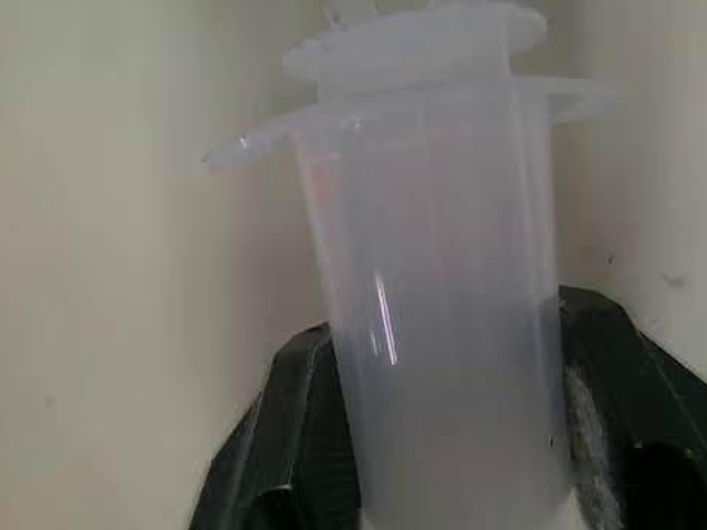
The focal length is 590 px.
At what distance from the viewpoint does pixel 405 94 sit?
7.1 cm

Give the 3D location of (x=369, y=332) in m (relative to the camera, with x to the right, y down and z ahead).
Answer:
(0.002, 0.009, 0.076)

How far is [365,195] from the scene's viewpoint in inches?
2.94

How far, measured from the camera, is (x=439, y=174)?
71 mm

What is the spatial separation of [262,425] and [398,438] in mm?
19

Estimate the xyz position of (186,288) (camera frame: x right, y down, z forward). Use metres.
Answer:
(-0.031, 0.004, 0.111)

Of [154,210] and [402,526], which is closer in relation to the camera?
[402,526]

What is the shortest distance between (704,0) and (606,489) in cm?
7.7

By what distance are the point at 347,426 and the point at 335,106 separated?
0.137ft

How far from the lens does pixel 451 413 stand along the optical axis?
7.5 centimetres

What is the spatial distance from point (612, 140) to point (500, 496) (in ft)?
0.19

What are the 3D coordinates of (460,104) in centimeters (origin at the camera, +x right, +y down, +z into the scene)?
(1.3, -1.9, 7.0)

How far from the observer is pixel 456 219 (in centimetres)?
7.2

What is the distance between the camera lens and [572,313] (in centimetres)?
7.6

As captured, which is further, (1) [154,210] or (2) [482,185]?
(1) [154,210]

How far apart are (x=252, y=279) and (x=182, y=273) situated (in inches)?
0.54

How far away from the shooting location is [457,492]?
0.08 metres

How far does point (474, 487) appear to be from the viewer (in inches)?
3.05

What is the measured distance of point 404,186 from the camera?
72mm
